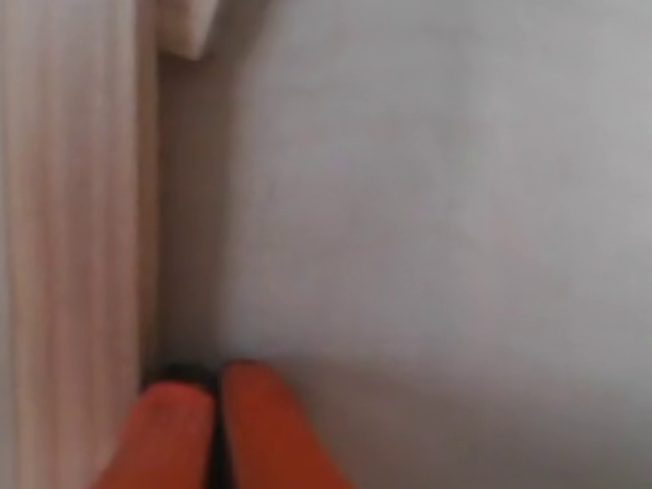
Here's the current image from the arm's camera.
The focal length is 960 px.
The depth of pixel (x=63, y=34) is 10 cm.
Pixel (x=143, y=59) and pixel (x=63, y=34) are 1 cm apart.
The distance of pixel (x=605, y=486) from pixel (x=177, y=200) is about 6 cm.
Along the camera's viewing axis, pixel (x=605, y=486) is 12 cm out.
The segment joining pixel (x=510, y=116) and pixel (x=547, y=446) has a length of 4 cm.
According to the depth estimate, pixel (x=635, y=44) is 11 cm from the camera.
